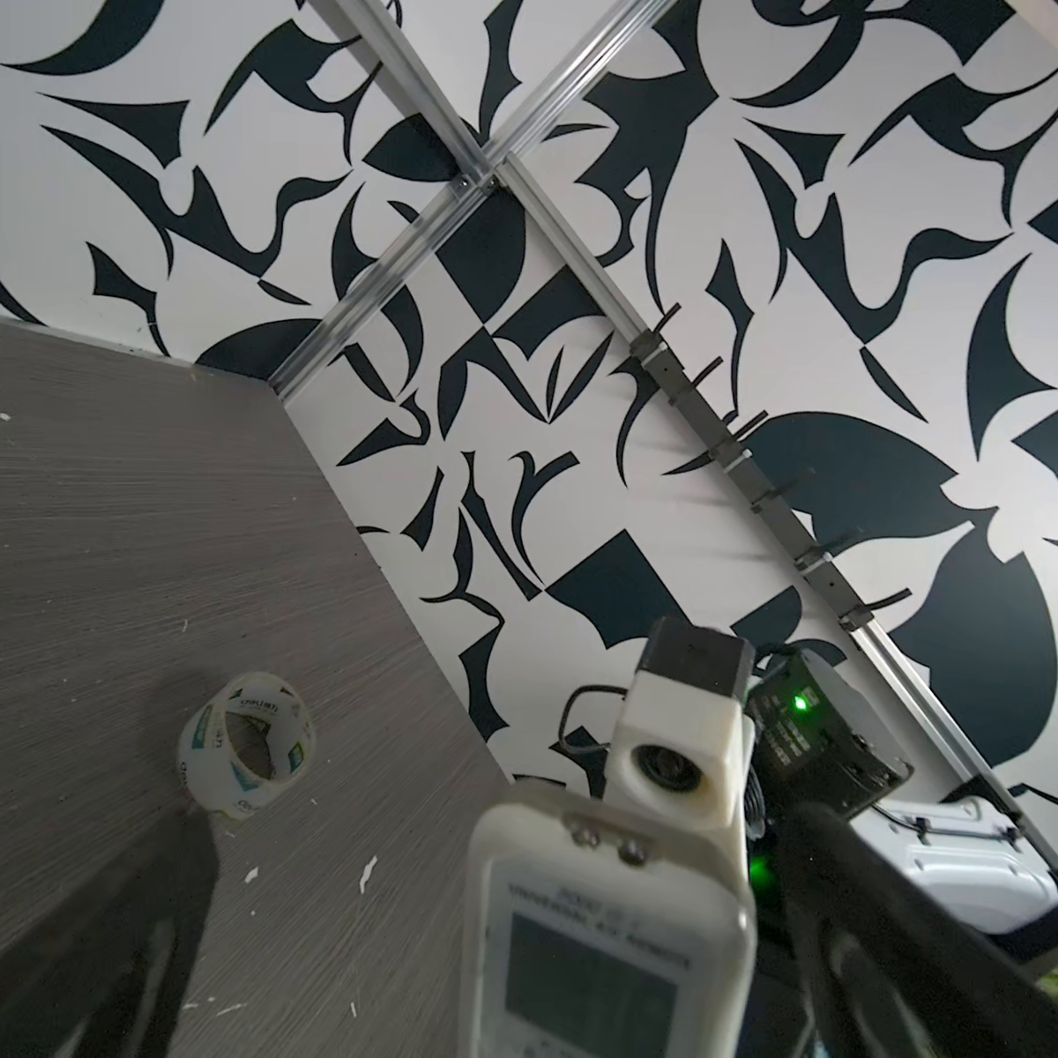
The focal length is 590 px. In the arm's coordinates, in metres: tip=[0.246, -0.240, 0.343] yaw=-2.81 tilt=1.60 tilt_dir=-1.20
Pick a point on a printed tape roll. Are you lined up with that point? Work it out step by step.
Printed tape roll: at (259, 696)
Going straight down, the gripper lands at: (484, 847)
Error right in the image ≈ 0.052 m (as if seen from straight overhead; perspective puts the point's pixel left of the landing spot)
Error up in the image ≈ 0.316 m
Image right, in the arm's axes = (cos(yaw), sin(yaw)) = (cos(-2.81), sin(-2.81)) = (-0.946, -0.326)
Image up, in the arm's axes = (-sin(yaw), cos(yaw)) = (0.326, -0.946)
Move = error right * image right + error up * image up = 0.052 * (-0.946, -0.326) + 0.316 * (0.326, -0.946) = (0.054, -0.316) m
New position = tip + move = (0.246, -0.240) + (0.054, -0.316) = (0.300, -0.556) m
Length of the move = sqrt(0.054^2 + (-0.316)^2) = 0.321 m
Lined up (within 0.02 m)? 0.321 >= 0.02, so no
